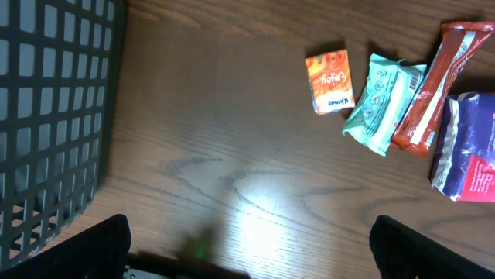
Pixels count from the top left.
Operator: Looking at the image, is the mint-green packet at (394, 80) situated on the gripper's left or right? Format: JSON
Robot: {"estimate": "right"}
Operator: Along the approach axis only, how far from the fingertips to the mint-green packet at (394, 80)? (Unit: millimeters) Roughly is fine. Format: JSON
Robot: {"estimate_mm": 233}
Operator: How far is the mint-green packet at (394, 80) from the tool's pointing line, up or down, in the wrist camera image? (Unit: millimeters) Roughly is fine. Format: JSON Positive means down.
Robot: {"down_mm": -4}
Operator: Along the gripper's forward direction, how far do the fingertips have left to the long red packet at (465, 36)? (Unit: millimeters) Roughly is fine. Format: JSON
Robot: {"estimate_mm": 252}
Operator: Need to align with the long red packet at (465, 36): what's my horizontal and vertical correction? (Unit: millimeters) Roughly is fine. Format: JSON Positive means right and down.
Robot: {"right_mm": 258, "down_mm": -52}
